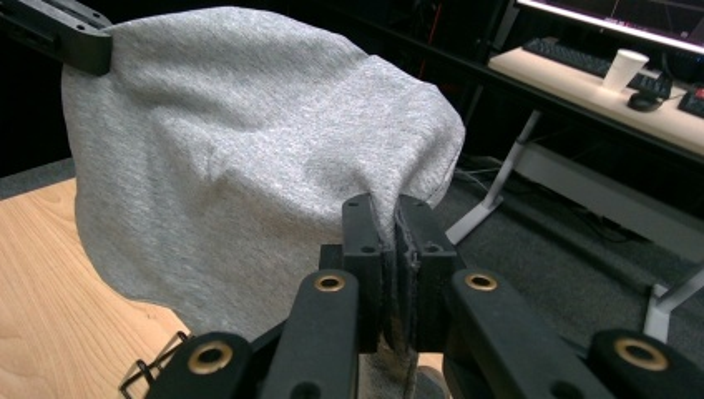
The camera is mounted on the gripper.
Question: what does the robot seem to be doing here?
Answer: It looks like it's holding up a grey cloth with two grippers, maybe to spread or fold it.

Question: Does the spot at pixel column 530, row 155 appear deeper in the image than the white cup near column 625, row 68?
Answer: yes

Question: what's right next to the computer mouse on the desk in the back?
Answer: a white cup

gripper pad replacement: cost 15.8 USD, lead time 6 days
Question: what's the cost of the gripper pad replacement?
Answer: 15.8 USD

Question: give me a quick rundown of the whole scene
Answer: A black gripper in the foreground is pinching a piece of grey cloth, and another black gripper part holds it at the upper left. Below is a light wood tabletop with a bit of black wire-like metal on it. In the background there's a desk with a keyboard, mouse, white cup and part of a monitor, over dark carpet.

